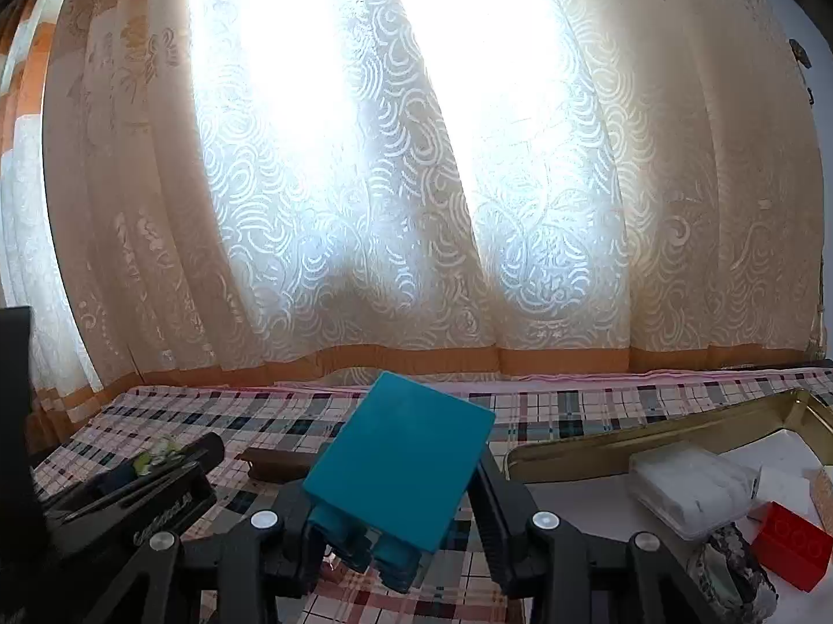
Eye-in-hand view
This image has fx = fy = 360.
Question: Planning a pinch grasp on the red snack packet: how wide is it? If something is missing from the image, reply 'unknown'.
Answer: unknown

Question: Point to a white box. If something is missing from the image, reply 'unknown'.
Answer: <687, 488>

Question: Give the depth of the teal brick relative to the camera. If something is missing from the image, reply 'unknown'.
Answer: 7.4 cm, roughly.

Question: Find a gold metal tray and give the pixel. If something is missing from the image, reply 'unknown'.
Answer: <600, 451>

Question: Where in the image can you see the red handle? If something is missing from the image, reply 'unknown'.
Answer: unknown

